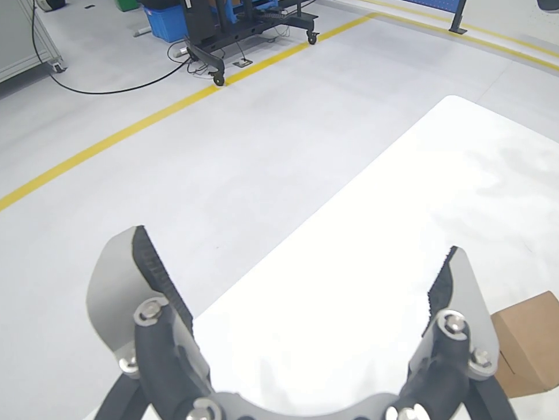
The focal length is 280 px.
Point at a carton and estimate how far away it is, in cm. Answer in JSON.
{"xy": [542, 345], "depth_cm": 25.2}
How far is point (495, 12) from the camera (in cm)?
225.3
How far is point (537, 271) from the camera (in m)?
0.403
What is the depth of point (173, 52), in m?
2.216
